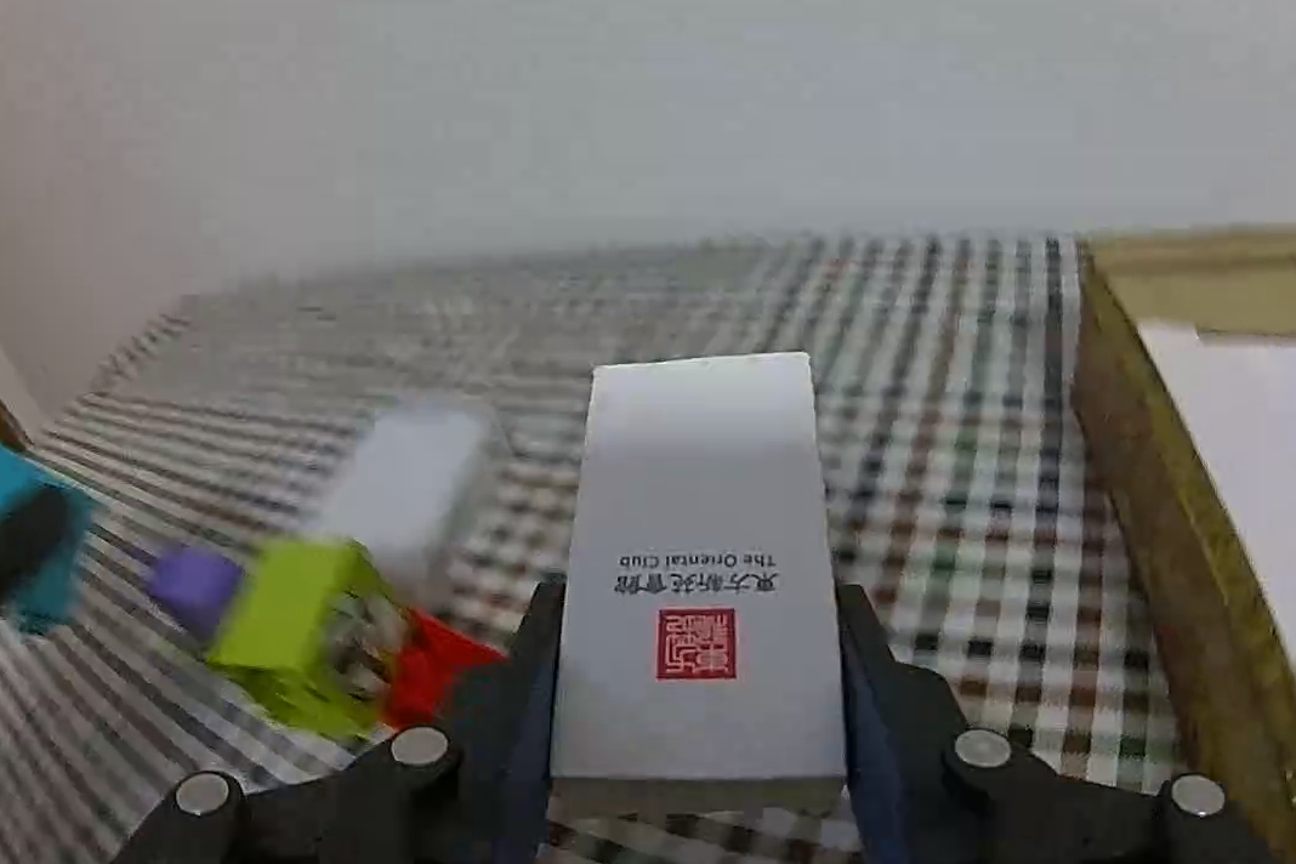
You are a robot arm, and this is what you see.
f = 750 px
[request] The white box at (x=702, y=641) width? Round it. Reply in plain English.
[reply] Measured across, the white box at (x=702, y=641) comes to 4 cm.
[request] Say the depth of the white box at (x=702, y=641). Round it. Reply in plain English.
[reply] From where the picture was taken, the white box at (x=702, y=641) is about 10 cm away.
